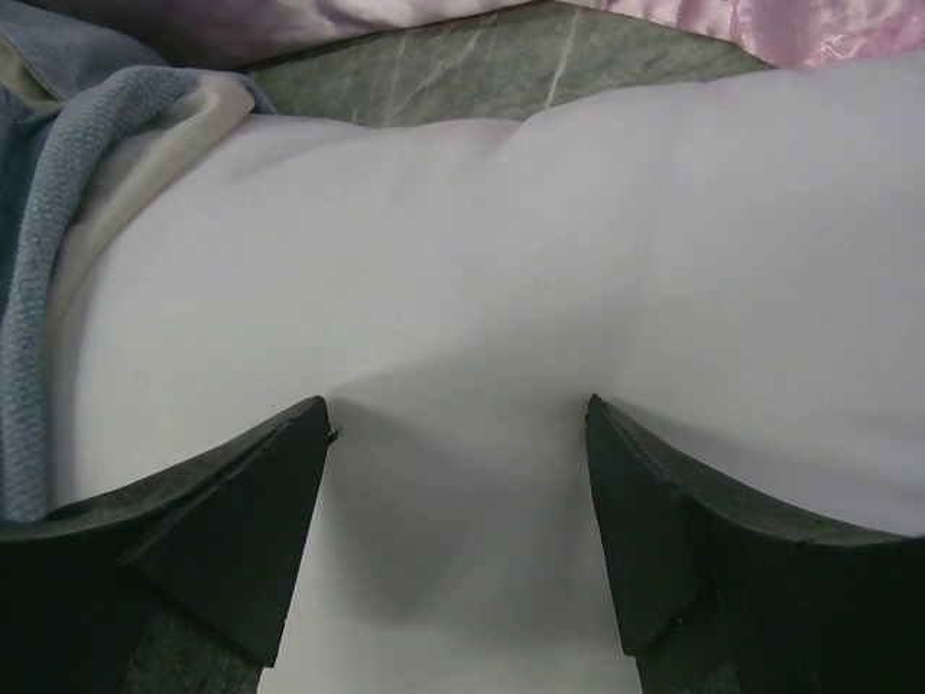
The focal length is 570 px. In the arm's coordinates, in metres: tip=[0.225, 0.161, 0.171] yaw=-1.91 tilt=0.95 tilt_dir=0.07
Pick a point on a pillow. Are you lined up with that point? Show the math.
Pillow: at (695, 253)
Going straight down, the gripper lands at: (453, 414)
Offset right in the picture ≈ 0.056 m
Offset up in the picture ≈ 0.041 m
Picture right, in the arm's axes = (cos(yaw), sin(yaw)) = (cos(-1.91), sin(-1.91)) = (-0.333, -0.943)
Picture up, in the arm's axes = (-sin(yaw), cos(yaw)) = (0.943, -0.333)
Move = offset right × picture right + offset up × picture up = 0.056 × (-0.333, -0.943) + 0.041 × (0.943, -0.333) = (0.020, -0.066) m
New position = tip + move = (0.225, 0.161) + (0.020, -0.066) = (0.245, 0.095) m
Distance to move = √(0.020² + (-0.066)²) = 0.069 m
Lined up (within 0.02 m)? 0.069 ≥ 0.02, so no
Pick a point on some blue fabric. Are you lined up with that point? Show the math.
Blue fabric: at (110, 86)
Going straight down, the gripper lands at: (453, 414)
Offset right in the picture ≈ -0.143 m
Offset up in the picture ≈ 0.112 m
Picture right, in the arm's axes = (cos(yaw), sin(yaw)) = (cos(-1.91), sin(-1.91)) = (-0.333, -0.943)
Picture up, in the arm's axes = (-sin(yaw), cos(yaw)) = (0.943, -0.333)
Move = offset right × picture right + offset up × picture up = -0.143 × (-0.333, -0.943) + 0.112 × (0.943, -0.333) = (0.153, 0.098) m
New position = tip + move = (0.225, 0.161) + (0.153, 0.098) = (0.378, 0.259) m
Distance to move = √(0.153² + 0.098²) = 0.182 m
Lined up (within 0.02 m)? 0.182 ≥ 0.02, so no
